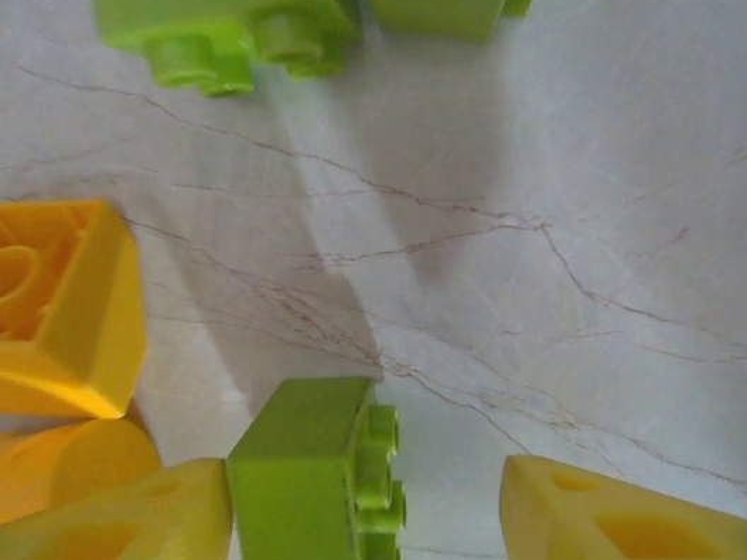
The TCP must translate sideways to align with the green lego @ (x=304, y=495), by 0.9 cm left.
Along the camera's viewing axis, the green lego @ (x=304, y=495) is 8.2 cm out.
